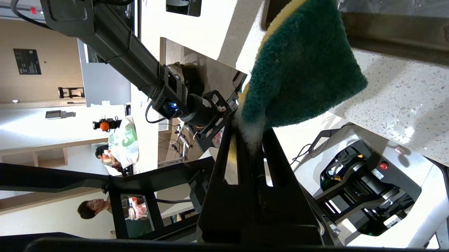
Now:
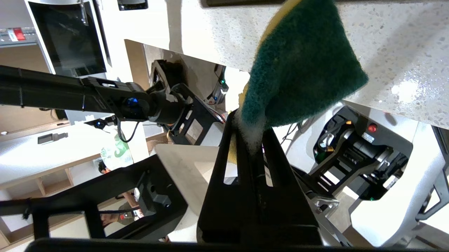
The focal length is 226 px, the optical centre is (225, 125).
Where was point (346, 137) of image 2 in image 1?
[355, 169]
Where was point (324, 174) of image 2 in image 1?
[329, 201]
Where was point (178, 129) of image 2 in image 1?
[205, 133]
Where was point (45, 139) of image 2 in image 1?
[53, 115]
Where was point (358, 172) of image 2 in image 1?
[362, 205]
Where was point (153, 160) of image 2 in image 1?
[209, 161]
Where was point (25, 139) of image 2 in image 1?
[34, 111]
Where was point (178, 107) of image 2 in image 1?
[211, 113]
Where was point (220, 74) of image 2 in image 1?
[238, 84]
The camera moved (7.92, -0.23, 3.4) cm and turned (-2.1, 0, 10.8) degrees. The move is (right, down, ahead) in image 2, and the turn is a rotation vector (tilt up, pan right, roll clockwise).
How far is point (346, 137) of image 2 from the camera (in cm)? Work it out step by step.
Same point in image 1: (355, 169)
Lens distortion: small
Corrected for the turn = (355, 169) rotated by (2.1, 0, -10.8) degrees = (360, 136)
Parallax in x = 360 - 346 = 14 px
Pixels from centre = 360 - 225 = 135 px
Depth = (focal length * move right - pixels from centre * move ahead) / parallax = (226 * 7.92 - 135 * 3.4) / 14 = (1789.92 - 459) / 14 = 1330.92 / 14 = 95.1 cm
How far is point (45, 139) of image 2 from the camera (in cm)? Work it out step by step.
Same point in image 1: (53, 115)
Lens distortion: small
Corrected for the turn = (53, 115) rotated by (2.1, 0, -10.8) degrees = (53, 139)
Parallax in x = 53 - 45 = 8 px, too small to triangulate
Estimated depth ≈ 285.9 cm
